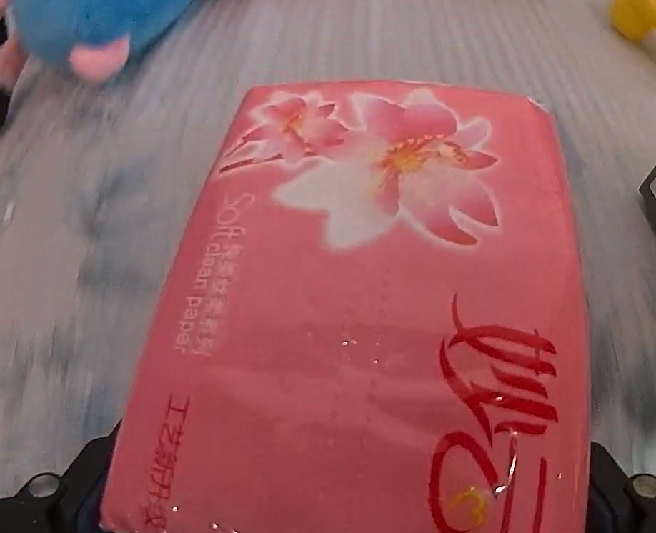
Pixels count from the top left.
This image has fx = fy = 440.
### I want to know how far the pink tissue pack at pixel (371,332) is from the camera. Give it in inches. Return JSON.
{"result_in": 3.0}

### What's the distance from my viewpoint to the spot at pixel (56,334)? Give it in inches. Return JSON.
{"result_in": 5.2}

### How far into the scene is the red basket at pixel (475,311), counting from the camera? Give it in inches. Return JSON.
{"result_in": null}

